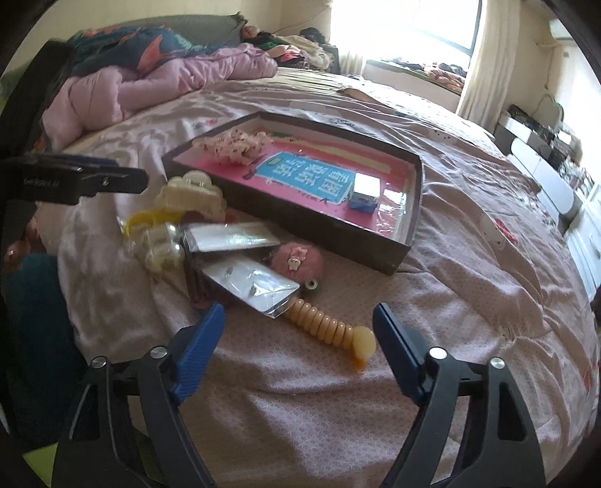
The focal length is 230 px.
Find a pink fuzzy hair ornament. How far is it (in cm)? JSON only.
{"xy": [297, 261], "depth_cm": 16.6}
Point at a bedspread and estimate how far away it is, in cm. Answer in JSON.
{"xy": [282, 412], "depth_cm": 11.0}
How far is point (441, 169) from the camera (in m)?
0.368
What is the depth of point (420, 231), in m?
0.242
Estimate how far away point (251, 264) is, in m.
0.168
